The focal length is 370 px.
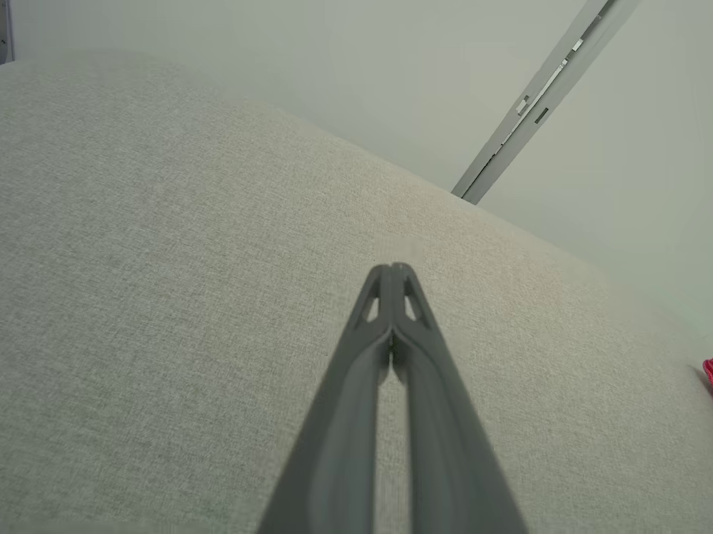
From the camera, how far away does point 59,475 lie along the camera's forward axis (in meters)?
0.153

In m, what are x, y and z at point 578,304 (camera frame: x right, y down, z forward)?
(0.267, 0.045, 0.422)

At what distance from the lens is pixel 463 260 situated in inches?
14.77

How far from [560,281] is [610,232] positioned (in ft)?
1.777

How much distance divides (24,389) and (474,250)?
14.68 inches

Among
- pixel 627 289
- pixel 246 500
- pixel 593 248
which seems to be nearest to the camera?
pixel 246 500

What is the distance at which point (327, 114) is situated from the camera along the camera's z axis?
0.737 meters

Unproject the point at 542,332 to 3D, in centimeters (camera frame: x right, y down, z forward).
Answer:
(18.2, 6.4, 34.6)

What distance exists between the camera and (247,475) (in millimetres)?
181

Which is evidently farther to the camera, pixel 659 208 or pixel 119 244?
pixel 659 208

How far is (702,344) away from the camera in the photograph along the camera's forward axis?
559mm

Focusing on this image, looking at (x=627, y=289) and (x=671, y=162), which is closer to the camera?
(x=627, y=289)

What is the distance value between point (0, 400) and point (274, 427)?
0.121 metres

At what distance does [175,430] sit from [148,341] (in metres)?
0.049

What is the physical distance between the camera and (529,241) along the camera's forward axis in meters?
0.509

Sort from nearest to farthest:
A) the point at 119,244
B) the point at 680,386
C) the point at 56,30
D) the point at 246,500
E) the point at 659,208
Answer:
1. the point at 246,500
2. the point at 119,244
3. the point at 680,386
4. the point at 56,30
5. the point at 659,208

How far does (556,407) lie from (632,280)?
857 millimetres

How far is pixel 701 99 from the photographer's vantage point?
0.630 m

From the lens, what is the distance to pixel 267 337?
226 mm

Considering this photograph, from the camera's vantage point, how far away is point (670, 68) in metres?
0.607

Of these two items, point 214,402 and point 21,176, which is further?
point 21,176

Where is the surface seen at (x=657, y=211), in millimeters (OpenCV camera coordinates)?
(699, -128, 787)

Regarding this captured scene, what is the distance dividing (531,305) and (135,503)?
1.158ft
